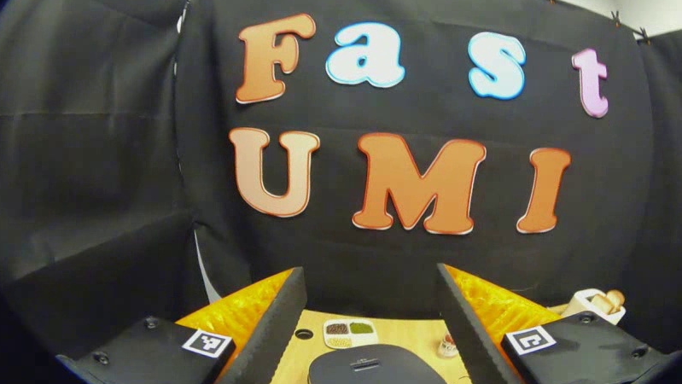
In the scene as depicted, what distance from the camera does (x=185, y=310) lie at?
871 millimetres

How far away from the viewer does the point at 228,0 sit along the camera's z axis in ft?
2.393

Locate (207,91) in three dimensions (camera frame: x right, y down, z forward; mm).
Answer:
(-498, -395, 850)

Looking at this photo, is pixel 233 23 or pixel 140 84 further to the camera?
pixel 233 23

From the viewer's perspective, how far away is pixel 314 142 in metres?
0.786

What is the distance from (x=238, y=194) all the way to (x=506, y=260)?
3.129 feet

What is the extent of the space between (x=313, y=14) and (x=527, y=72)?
70.9 centimetres

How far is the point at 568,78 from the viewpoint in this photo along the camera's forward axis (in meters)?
0.562

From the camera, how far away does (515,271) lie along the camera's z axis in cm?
74.2

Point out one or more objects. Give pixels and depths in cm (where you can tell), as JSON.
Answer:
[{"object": "bottle", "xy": [449, 344]}, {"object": "small two-part dish", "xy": [348, 333], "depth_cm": 75.5}]

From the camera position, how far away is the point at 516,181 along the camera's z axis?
681 mm

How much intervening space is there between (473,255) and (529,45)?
30.51 inches

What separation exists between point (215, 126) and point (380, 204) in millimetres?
657

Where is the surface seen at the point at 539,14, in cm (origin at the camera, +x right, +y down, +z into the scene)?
(64.9, -64.2, 52.6)

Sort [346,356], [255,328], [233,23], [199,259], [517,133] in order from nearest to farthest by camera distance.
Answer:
[255,328] → [346,356] → [517,133] → [233,23] → [199,259]

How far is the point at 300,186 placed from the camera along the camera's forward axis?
0.838m

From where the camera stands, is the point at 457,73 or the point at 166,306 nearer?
the point at 457,73

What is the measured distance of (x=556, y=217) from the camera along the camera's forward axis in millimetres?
673
